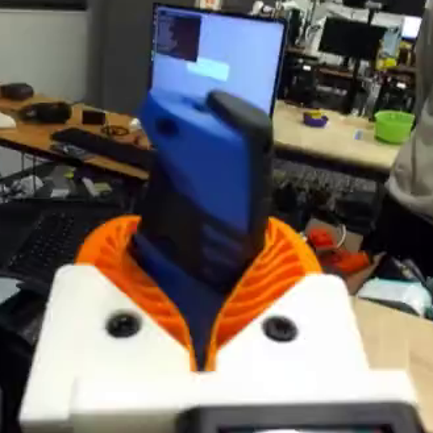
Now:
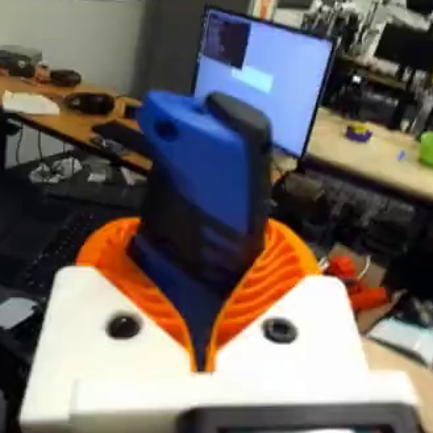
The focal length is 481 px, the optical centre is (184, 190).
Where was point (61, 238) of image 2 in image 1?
[34, 238]
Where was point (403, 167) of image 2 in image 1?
[362, 146]
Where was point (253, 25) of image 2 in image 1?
[204, 17]
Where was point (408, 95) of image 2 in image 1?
[356, 83]
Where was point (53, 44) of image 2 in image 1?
[0, 60]
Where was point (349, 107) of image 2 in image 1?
[301, 99]
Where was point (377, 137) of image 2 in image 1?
[333, 121]
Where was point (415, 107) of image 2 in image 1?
[363, 94]
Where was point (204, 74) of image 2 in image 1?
[160, 71]
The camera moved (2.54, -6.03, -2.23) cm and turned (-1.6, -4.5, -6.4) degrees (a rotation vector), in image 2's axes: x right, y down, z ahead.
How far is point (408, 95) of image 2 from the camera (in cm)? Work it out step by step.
Same point in image 1: (356, 83)
Lens distortion: small
Without the rotation = (356, 83) rotated by (1.6, 4.5, 6.4) degrees = (413, 88)
Disparity in y = 88 - 95 = -7 px, too small to triangulate
Depth ≈ 452.5 cm
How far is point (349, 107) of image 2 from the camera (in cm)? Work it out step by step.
Same point in image 1: (301, 99)
Lens distortion: small
Without the rotation = (301, 99) rotated by (1.6, 4.5, 6.4) degrees = (353, 99)
Disparity in y = 99 - 107 = -8 px, too small to triangulate
Depth ≈ 276.0 cm
